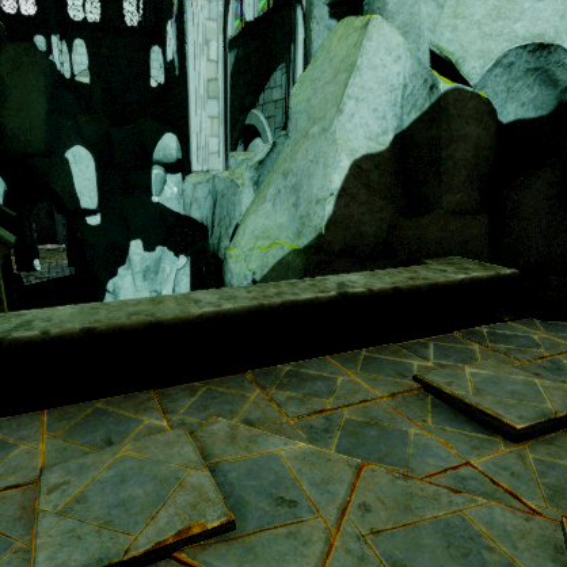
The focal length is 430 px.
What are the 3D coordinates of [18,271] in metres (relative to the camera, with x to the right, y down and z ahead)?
(-16.90, -0.74, 25.92)

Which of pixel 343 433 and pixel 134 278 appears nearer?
pixel 343 433

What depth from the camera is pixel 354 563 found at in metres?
2.28

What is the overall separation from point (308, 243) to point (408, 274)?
151 cm

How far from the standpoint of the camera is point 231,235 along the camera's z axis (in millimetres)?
9053

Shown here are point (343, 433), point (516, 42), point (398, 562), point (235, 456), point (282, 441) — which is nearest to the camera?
point (398, 562)

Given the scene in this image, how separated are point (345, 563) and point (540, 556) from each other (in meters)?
1.04

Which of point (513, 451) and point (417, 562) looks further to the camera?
point (513, 451)

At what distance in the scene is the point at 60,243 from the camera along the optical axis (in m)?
33.3

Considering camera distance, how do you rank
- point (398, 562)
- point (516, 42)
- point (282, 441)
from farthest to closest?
1. point (516, 42)
2. point (282, 441)
3. point (398, 562)

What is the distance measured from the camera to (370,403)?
3.91 metres

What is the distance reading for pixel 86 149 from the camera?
815 inches

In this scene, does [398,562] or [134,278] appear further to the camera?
[134,278]

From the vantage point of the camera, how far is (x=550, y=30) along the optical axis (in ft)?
20.3

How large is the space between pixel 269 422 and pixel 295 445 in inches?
16.9

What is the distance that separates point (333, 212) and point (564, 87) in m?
3.55

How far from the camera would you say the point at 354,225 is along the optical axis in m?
6.22

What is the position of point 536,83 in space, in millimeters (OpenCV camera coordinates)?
(3495, -2804, 6540)

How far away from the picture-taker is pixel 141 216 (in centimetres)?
2163

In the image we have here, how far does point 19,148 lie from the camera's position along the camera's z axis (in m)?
19.4

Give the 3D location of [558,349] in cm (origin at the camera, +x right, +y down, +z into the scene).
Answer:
(303, 74, 521)

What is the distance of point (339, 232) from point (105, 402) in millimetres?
3836

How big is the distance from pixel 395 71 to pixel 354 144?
1142mm
